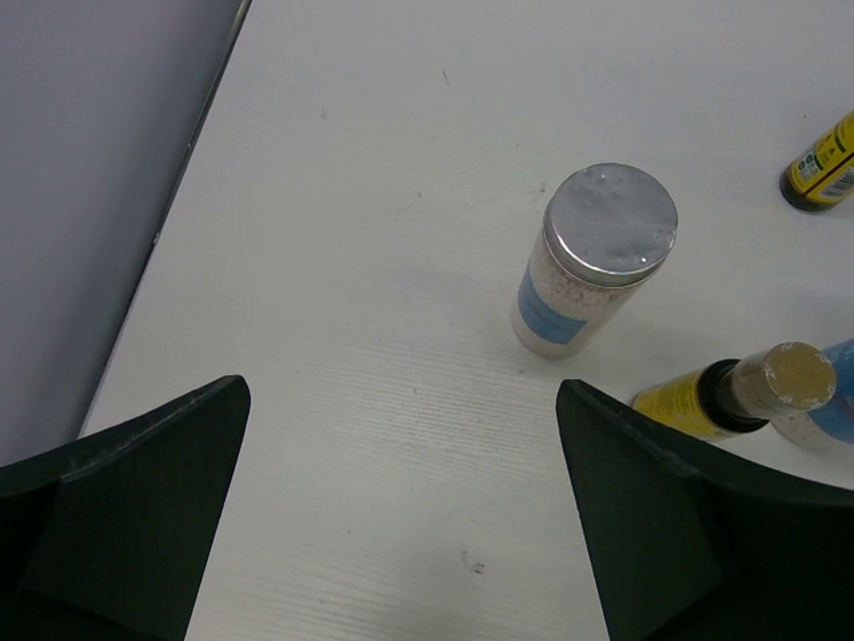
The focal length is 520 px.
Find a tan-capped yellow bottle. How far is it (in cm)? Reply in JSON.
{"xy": [727, 399], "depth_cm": 23.2}
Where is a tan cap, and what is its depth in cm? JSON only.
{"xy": [781, 381], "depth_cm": 20.1}
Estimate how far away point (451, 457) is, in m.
0.344
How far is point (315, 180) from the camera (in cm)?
41.1
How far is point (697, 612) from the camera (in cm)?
7.5
